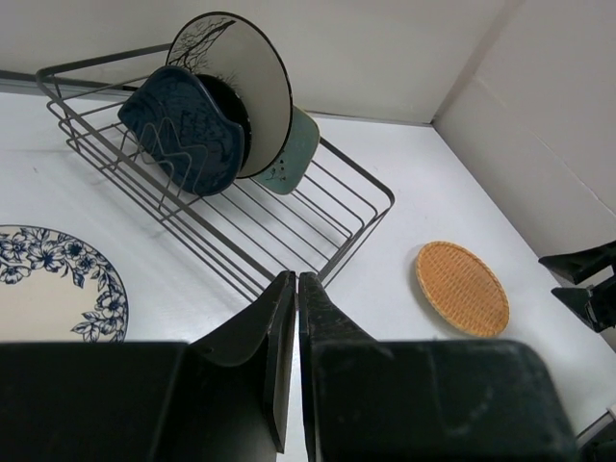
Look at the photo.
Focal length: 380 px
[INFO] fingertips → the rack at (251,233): 389 mm
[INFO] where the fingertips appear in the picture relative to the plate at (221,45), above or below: below
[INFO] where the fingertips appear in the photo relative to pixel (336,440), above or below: above
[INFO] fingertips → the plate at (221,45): 429 mm
